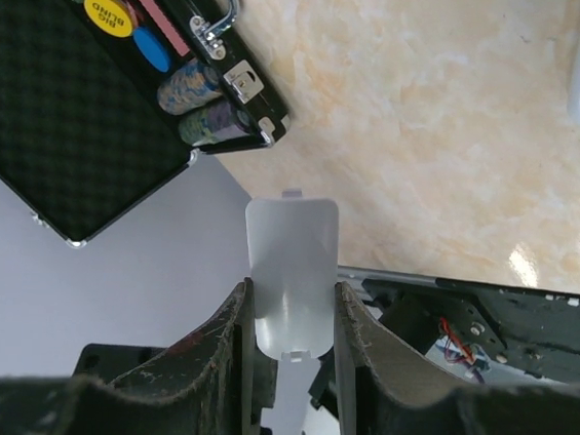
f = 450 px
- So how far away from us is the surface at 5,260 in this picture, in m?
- 0.619m.
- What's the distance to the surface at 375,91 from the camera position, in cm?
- 30.2cm.
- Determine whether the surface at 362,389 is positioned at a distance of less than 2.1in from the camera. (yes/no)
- No.
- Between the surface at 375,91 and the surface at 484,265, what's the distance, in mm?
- 167mm.
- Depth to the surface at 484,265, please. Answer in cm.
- 35.3cm.
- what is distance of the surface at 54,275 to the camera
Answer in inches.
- 25.2in.
